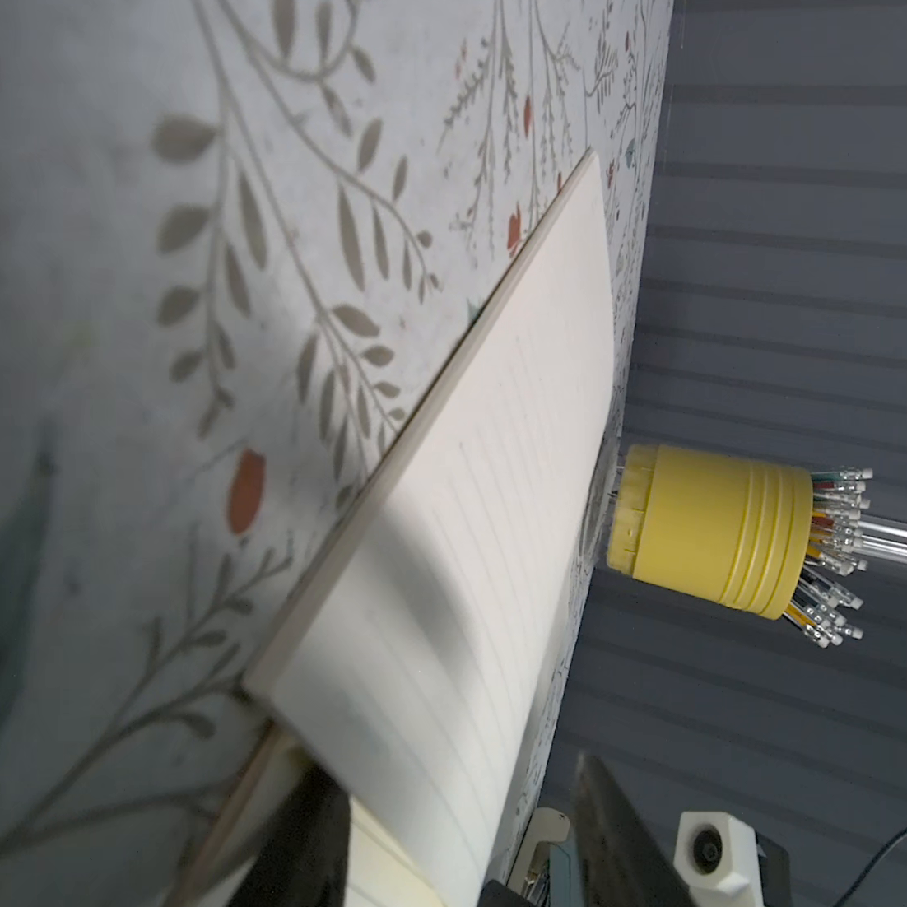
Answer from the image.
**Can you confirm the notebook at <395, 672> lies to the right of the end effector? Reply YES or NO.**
NO

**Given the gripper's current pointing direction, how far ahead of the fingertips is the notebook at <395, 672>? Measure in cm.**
Around 1.5 centimetres forward.

